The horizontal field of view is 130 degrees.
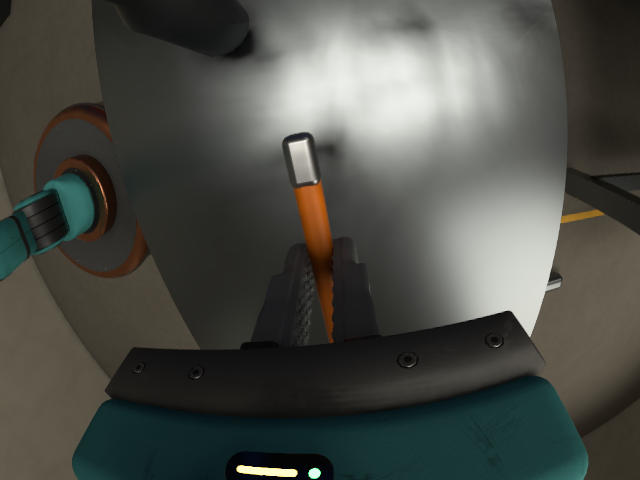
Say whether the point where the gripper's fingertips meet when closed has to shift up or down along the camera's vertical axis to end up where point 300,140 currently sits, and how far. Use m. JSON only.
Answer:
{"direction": "up", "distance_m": 0.051}

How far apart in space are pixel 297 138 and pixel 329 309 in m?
0.091

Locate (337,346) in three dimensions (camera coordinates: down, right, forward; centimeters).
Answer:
(2.5, 0.4, 6.3)

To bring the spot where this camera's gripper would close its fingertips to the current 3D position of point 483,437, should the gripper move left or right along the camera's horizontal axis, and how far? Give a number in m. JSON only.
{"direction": "right", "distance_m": 0.025}

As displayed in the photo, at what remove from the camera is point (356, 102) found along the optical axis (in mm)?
379

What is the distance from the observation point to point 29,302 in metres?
1.221

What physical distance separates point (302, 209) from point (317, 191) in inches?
0.43

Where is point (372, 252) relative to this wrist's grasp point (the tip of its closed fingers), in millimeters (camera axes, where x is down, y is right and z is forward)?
(13, 89, 332)

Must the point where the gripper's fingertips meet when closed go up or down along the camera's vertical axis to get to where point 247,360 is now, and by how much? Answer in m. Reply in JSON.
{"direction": "down", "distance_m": 0.020}

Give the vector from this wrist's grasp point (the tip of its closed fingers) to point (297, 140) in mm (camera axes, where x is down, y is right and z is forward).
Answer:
(-51, -11, -38)

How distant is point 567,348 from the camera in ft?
4.902

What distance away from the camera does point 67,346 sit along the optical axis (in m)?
1.487

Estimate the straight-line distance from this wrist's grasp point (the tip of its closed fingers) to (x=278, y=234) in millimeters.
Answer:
332

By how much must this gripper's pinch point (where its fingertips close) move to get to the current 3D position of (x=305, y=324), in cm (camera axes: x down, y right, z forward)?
(2.5, -0.8, -4.1)

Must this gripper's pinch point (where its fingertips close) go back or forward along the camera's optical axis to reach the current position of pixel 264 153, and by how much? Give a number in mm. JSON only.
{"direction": "forward", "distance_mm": 265}

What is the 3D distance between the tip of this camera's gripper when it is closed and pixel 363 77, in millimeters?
328

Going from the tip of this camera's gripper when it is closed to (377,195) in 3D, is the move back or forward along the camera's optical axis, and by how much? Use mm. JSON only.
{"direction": "forward", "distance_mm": 288}

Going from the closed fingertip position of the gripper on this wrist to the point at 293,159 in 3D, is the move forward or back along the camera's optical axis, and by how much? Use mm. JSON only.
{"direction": "back", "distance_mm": 35}

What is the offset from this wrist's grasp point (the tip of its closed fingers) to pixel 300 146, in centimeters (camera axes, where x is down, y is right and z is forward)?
(-4.8, -1.0, -3.8)
